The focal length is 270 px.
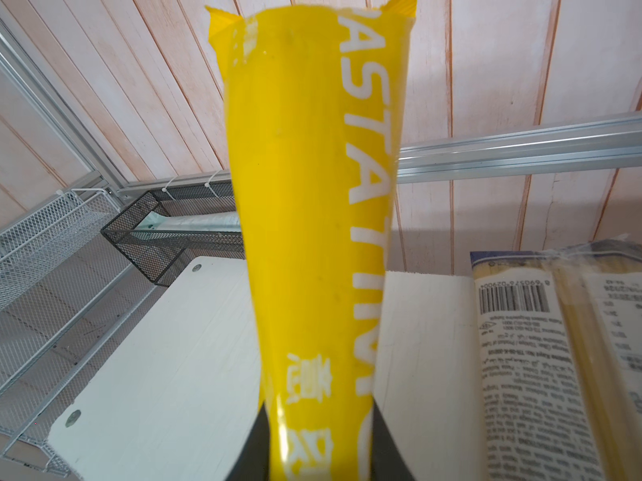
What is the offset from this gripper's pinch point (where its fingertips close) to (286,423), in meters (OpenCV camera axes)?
(-0.003, -0.012, -0.037)

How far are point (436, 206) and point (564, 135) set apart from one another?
0.143 metres

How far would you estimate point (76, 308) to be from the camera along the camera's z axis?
0.526 metres

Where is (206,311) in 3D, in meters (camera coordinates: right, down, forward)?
(-0.114, 0.066, 0.263)

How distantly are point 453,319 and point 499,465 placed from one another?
3.15 inches

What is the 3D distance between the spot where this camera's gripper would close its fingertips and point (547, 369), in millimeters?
112

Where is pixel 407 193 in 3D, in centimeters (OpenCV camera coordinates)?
(11.4, -5.9, 36.4)

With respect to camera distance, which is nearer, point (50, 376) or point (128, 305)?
point (50, 376)

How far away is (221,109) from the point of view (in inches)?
15.05

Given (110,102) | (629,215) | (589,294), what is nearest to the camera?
(589,294)

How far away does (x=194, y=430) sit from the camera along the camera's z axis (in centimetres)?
18.3

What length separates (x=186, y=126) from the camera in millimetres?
424

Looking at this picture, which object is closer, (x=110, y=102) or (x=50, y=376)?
(x=110, y=102)

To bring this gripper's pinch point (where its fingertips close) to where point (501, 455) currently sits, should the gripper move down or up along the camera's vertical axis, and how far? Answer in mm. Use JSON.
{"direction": "down", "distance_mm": 34}

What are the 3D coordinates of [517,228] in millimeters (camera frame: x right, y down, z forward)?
(240, -14, 338)

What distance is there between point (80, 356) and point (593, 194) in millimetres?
838

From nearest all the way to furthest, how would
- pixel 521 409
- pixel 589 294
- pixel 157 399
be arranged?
pixel 521 409
pixel 589 294
pixel 157 399

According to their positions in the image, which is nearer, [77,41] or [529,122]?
[529,122]

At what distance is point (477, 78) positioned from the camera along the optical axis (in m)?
0.260

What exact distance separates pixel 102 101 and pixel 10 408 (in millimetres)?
517

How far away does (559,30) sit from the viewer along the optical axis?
222 millimetres

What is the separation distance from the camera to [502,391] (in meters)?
0.128

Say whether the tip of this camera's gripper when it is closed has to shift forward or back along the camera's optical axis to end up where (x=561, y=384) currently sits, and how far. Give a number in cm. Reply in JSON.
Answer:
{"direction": "forward", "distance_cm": 2.6}

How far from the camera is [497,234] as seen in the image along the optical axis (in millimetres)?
351

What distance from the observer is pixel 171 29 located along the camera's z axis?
331mm

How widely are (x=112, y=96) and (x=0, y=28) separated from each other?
0.611 ft

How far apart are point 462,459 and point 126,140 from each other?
24.68 inches
